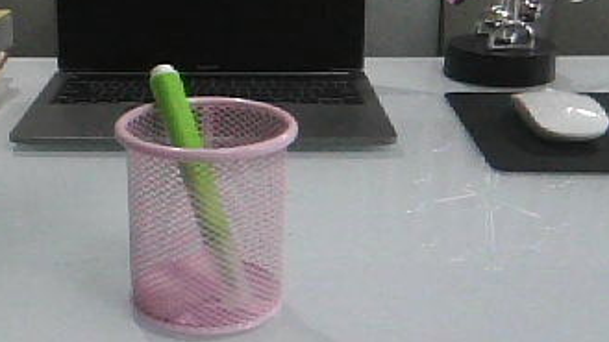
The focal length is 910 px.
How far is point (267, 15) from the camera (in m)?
0.882
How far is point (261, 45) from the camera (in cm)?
88.7
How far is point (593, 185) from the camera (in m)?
0.645
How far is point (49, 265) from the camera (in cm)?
53.5
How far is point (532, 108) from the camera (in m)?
0.724
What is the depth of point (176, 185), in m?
0.424
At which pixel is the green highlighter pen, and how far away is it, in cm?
(178, 108), 46.8 cm
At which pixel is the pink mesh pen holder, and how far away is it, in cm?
(208, 176), 42.0 cm
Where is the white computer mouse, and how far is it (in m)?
(559, 115), 0.706 m
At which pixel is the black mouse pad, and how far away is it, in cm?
(502, 128), 75.6 cm
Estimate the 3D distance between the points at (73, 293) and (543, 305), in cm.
25.4
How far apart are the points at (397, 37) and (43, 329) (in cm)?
79.0
